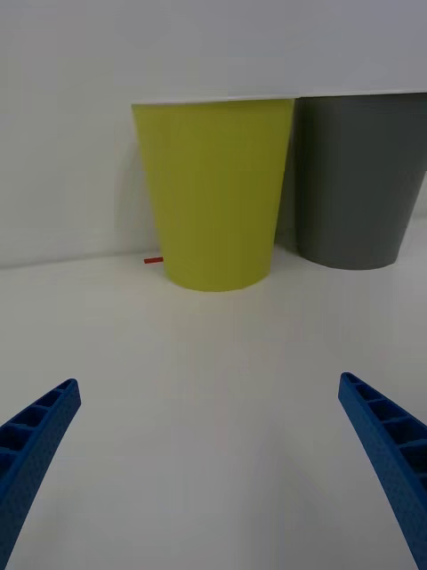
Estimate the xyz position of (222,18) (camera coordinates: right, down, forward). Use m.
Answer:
(0.015, -0.371, 0.478)

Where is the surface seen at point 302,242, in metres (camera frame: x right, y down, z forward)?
(0.143, -0.069, 0.550)

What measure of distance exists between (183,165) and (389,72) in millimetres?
415

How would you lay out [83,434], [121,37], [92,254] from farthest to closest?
1. [92,254]
2. [121,37]
3. [83,434]

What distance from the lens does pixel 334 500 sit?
211mm

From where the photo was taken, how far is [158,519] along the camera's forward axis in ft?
0.676

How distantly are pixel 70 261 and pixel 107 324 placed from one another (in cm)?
21.9

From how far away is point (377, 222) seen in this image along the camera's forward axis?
0.467 metres

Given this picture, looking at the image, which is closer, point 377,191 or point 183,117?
point 183,117

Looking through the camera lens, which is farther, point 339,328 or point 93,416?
point 339,328

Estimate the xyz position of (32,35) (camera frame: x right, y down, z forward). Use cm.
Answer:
(-22.7, -31.7, 43.7)

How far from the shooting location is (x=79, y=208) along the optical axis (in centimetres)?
54.2

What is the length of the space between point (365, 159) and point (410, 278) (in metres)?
0.174

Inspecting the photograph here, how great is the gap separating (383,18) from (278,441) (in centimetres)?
61.5

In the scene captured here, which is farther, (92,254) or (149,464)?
(92,254)

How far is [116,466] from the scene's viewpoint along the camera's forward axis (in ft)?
0.793

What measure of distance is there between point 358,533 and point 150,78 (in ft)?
1.794

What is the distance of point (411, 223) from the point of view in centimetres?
66.8

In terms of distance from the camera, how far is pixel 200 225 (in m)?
0.418

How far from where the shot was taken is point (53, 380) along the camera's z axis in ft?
1.067

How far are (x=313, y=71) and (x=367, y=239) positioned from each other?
27.5 cm

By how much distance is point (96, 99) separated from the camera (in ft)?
1.579

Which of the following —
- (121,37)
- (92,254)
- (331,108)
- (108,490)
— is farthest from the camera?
(92,254)
